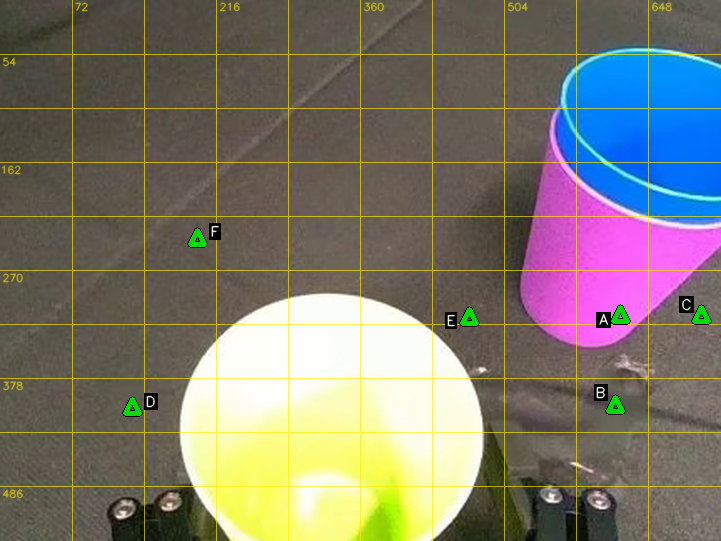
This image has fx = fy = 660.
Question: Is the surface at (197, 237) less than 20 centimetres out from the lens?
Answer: No

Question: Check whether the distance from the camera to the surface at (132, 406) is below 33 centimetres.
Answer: Yes

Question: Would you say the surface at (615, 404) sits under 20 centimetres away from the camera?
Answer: No

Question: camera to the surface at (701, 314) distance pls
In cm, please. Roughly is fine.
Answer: About 26 centimetres

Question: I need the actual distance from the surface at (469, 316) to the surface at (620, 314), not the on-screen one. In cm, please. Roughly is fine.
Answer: About 5 centimetres

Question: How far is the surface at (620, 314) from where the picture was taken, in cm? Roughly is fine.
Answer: About 23 centimetres

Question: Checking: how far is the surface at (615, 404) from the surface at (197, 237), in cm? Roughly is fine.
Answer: About 17 centimetres

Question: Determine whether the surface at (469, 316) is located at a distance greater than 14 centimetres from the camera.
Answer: Yes

